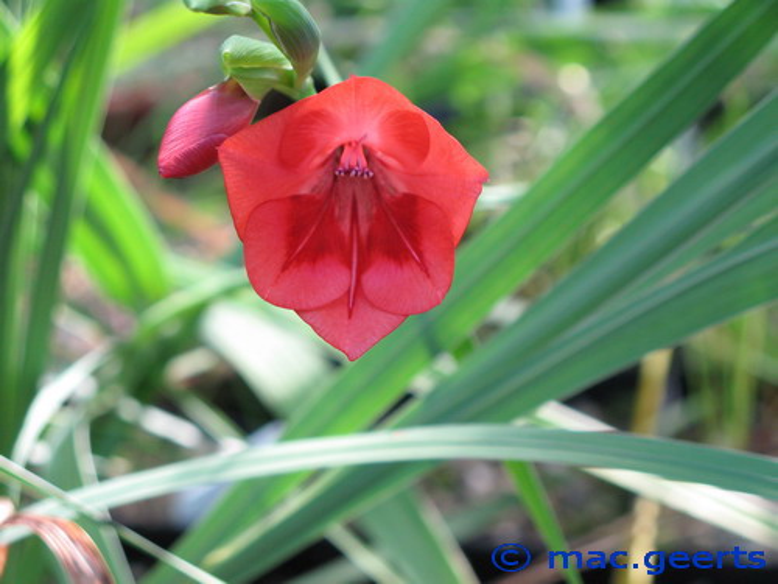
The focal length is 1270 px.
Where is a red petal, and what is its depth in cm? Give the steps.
Pixel: (406, 256)
Endpoints: (405, 313), (410, 195)
Apparent size = sqrt((410 - 405)**2 + (313 - 195)**2) = 118 px
Real size ~ 2.3 cm
Distance = focal length * real size / apparent size = 1270 * 2.3 / 118 = 24.8 cm
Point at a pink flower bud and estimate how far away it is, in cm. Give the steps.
Pixel: (204, 130)
Endpoints: (161, 173), (241, 87)
Apparent size = sqrt((241 - 161)**2 + (173 - 87)**2) = 117 px
Real size ~ 2.3 cm
Distance = focal length * real size / apparent size = 1270 * 2.3 / 117 = 25.0 cm
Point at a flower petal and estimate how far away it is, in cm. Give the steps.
Pixel: (444, 178)
Endpoints: (424, 116), (467, 223)
Apparent size = sqrt((467 - 424)**2 + (223 - 116)**2) = 115 px
Real size ~ 2.2 cm
Distance = focal length * real size / apparent size = 1270 * 2.2 / 115 = 24.3 cm
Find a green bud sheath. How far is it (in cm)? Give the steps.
Pixel: (257, 66)
Endpoints: (221, 45), (296, 89)
Apparent size = sqrt((296 - 221)**2 + (89 - 45)**2) = 87 px
Real size ~ 1.7 cm
Distance = focal length * real size / apparent size = 1270 * 1.7 / 87 = 24.8 cm
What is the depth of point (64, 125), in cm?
34.8
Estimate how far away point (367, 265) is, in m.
0.253
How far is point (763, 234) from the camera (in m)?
0.288
